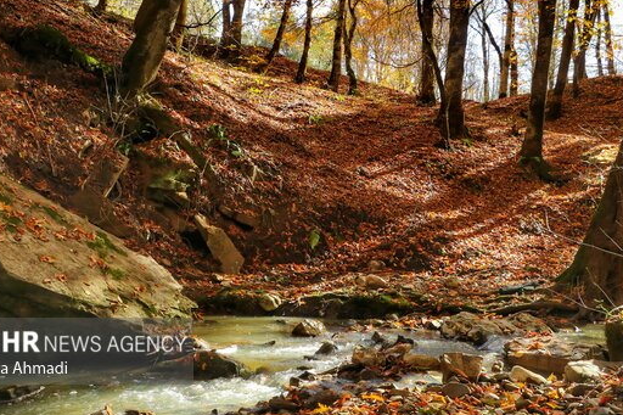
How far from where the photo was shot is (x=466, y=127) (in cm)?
1891

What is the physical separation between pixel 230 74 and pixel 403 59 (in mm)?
29144

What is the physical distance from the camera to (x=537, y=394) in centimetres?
440

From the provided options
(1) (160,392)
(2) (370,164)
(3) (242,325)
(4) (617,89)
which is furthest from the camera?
(4) (617,89)

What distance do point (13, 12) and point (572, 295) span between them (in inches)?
458

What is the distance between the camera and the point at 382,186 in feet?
48.2

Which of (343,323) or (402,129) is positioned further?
(402,129)

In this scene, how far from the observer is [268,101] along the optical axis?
1779 centimetres

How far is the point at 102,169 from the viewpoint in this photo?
10.1m

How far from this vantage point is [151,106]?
1182 centimetres

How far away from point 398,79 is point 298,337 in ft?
136

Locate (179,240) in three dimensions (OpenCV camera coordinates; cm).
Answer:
(-242, 60, 1050)

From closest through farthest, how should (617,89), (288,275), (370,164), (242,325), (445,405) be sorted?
(445,405) < (242,325) < (288,275) < (370,164) < (617,89)

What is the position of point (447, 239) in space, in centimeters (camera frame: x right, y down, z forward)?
(298, 69, 1273)

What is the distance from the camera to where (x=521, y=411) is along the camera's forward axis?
3.90 metres

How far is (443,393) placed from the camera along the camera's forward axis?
15.3 ft

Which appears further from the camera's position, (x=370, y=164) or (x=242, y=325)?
(x=370, y=164)

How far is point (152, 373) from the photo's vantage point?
6343 mm

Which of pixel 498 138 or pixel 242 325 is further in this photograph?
pixel 498 138

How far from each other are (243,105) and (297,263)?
243 inches

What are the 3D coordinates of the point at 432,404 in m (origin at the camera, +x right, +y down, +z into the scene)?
(0.88, 1.44, 4.22)

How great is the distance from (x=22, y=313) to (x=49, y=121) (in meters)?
5.13

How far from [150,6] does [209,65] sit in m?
7.68
